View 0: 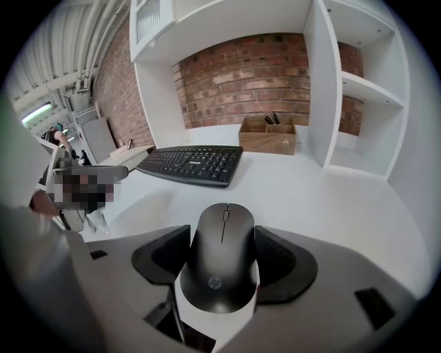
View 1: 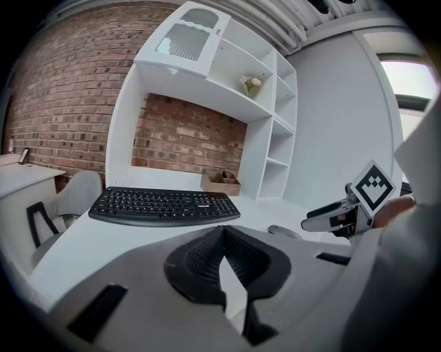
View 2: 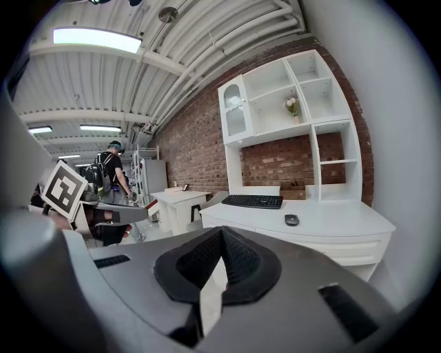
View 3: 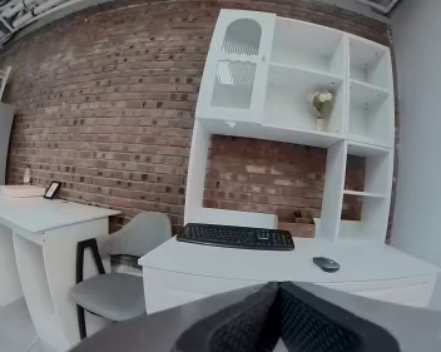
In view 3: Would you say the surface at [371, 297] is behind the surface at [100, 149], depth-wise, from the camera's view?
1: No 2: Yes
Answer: 1
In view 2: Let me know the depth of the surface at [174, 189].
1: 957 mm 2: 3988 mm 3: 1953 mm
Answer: 3
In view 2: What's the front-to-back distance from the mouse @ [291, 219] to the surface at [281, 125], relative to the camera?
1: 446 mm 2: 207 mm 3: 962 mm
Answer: 1
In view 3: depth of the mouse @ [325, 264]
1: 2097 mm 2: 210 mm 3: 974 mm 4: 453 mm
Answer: 4
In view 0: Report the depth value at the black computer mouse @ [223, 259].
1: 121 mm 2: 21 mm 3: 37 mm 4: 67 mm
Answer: 4
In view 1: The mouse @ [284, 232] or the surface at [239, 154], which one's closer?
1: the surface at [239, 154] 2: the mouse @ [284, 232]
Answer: 2
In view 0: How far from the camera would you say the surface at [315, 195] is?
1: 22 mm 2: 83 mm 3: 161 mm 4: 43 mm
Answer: 3
